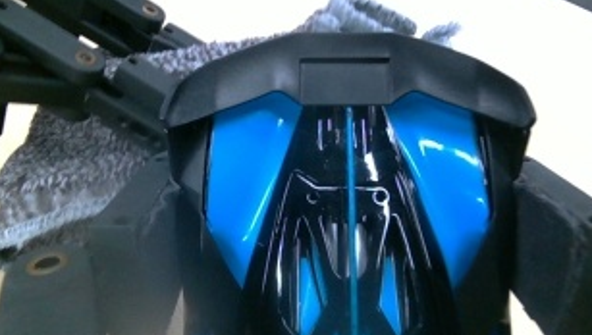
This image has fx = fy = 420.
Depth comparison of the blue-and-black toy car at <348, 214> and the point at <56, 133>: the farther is the point at <56, 133>.
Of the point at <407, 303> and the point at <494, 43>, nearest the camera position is the point at <407, 303>.
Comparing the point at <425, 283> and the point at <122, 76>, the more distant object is the point at <122, 76>.
